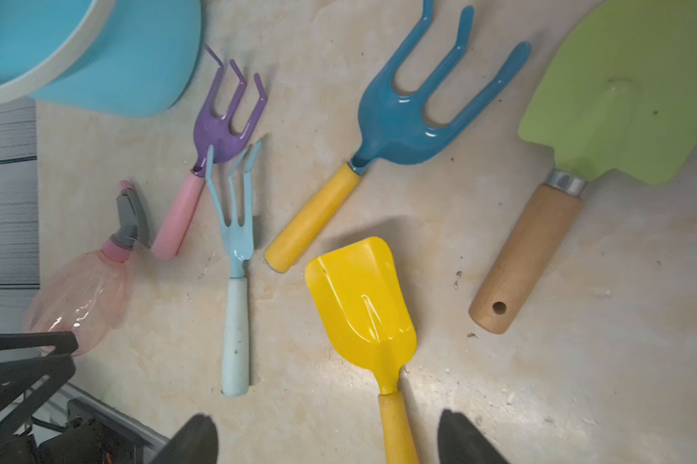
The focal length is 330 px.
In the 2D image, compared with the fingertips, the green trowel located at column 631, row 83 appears higher.
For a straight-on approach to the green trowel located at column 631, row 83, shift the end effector 14 cm to the right and 7 cm up.
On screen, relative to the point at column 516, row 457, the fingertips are higher.
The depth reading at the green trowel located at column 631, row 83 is 16 cm.
